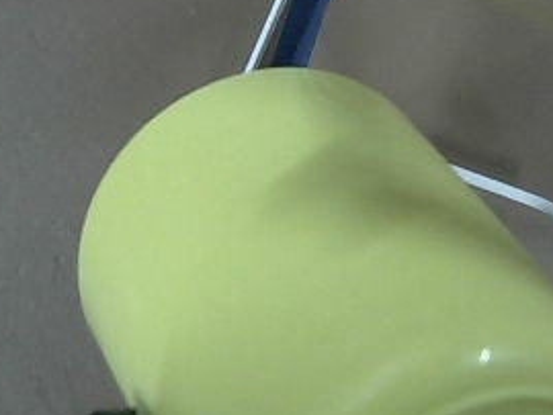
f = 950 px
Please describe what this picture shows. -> A smooth, glossy yellow-green object resembling a cup fills most of the view, with a dull grey-brown surface behind it and white and dark blue strips partly visible beyond it.
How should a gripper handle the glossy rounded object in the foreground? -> Grip it gently but securely to avoid slipping.
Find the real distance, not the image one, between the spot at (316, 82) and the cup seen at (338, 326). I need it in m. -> Looks like 0.052 meters.
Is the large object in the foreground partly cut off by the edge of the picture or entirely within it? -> Partly cut off
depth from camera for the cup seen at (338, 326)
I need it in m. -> I'd say 0.118 meters.
